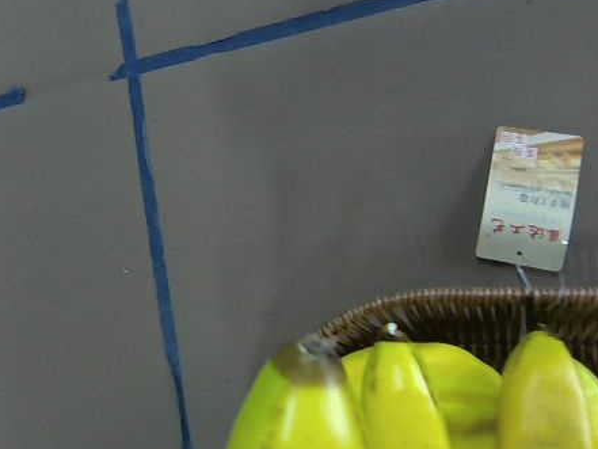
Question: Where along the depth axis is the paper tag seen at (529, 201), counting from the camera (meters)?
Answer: 0.329

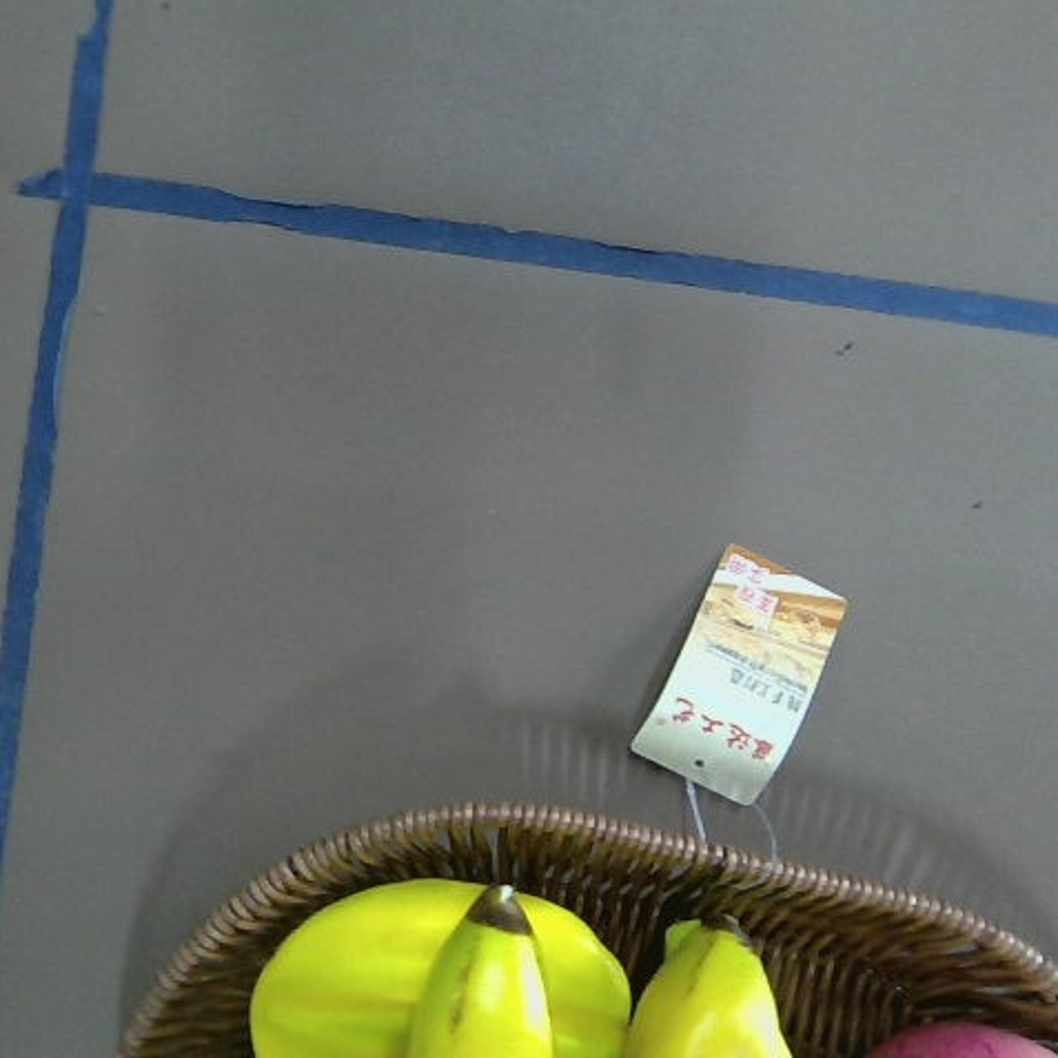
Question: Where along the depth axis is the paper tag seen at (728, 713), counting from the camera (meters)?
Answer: 0.314

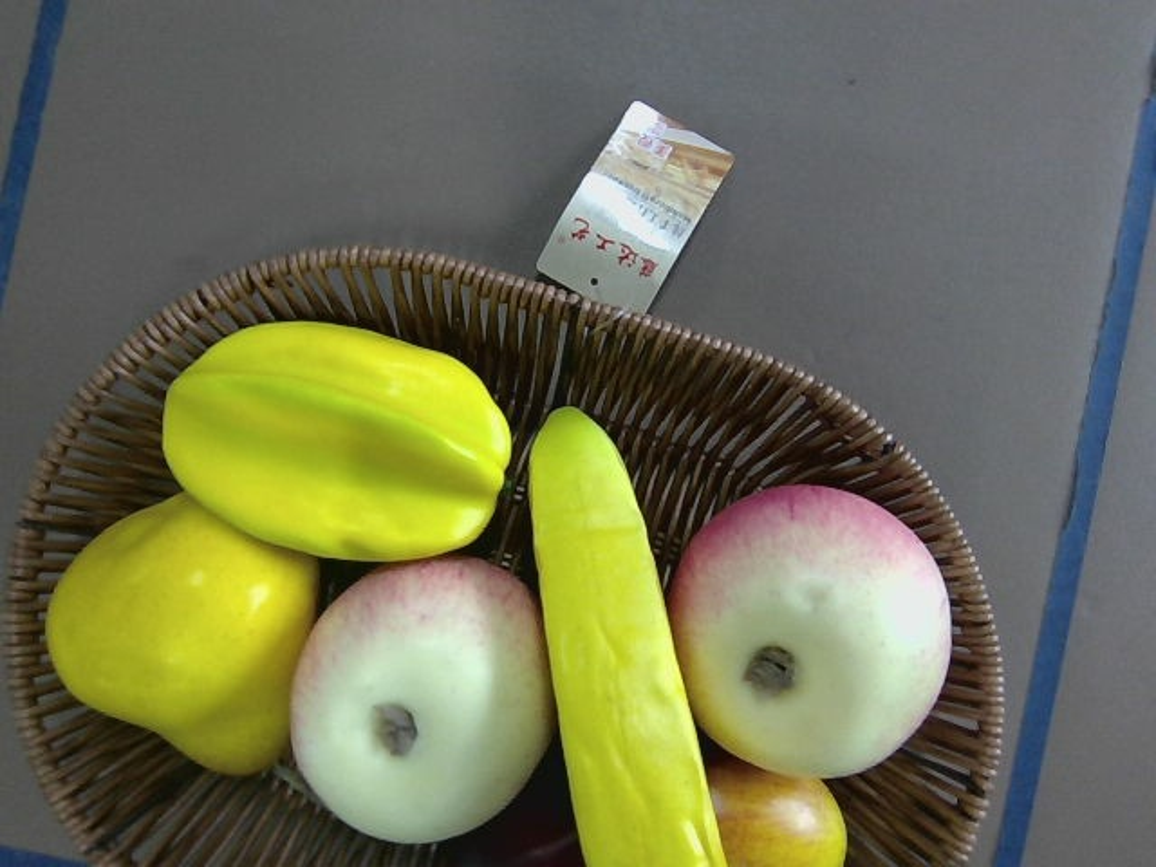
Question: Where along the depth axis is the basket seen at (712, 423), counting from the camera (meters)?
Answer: 0.278

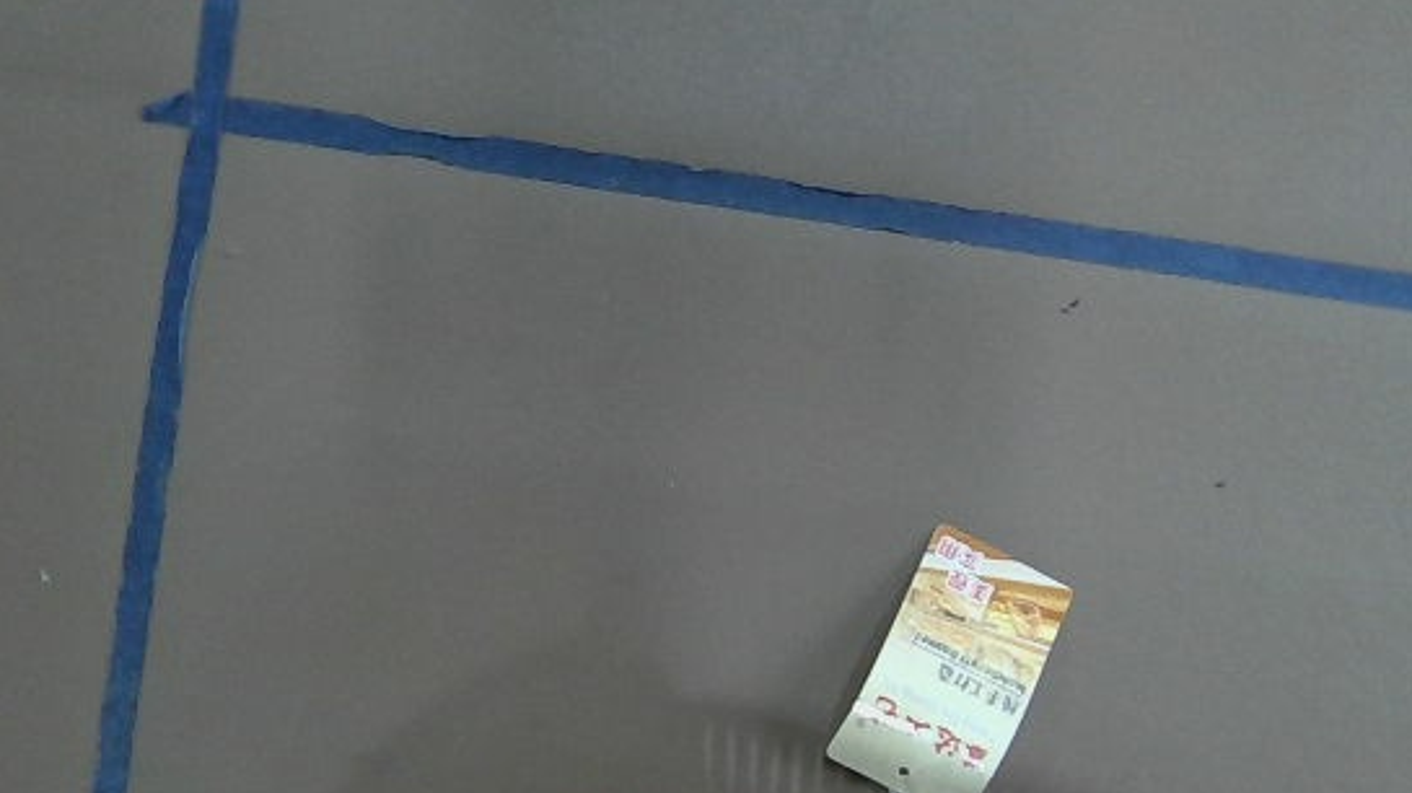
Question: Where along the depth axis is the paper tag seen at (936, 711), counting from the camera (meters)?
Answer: 0.323

